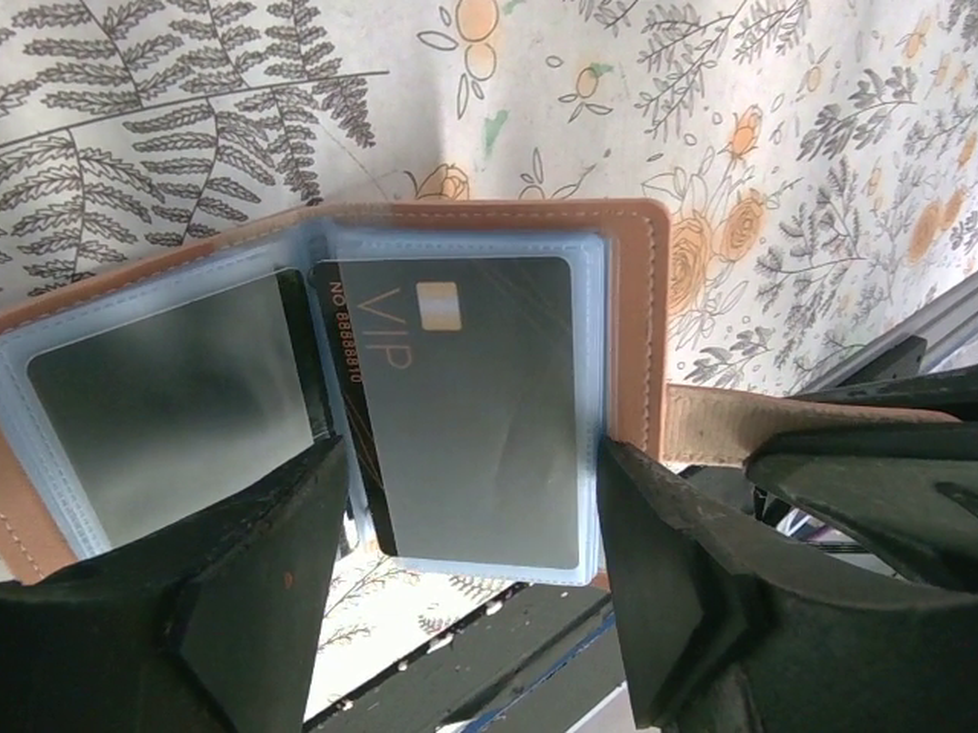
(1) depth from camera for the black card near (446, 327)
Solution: The black card near (446, 327) sits about 140 millimetres away.
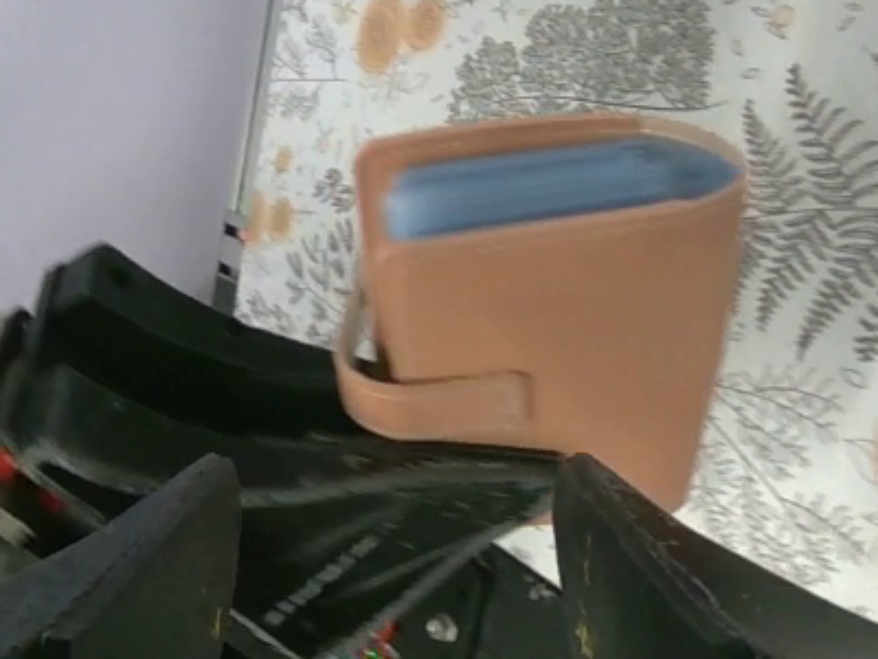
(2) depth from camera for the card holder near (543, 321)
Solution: The card holder near (543, 321) sits about 193 millimetres away.
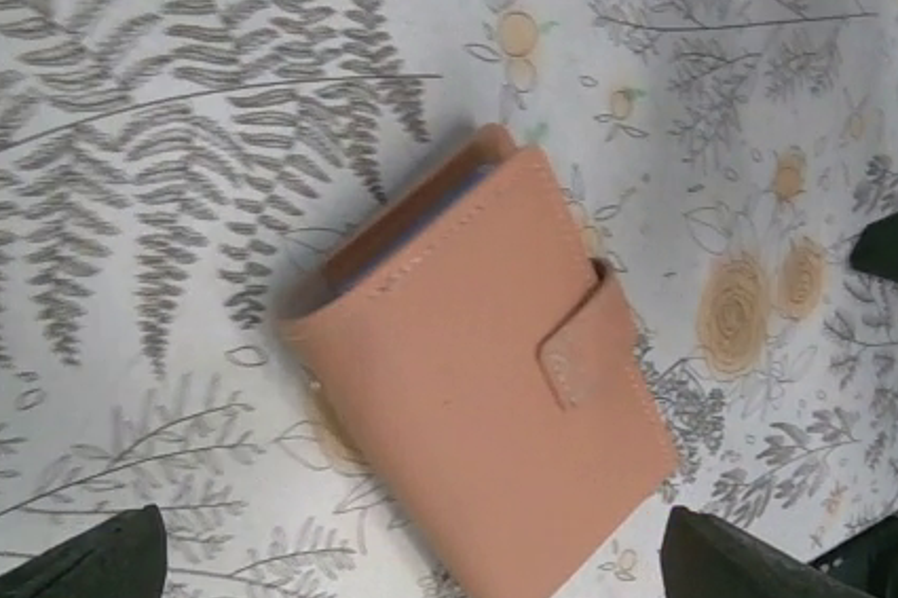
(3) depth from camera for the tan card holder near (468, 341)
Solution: The tan card holder near (468, 341) sits about 208 millimetres away.
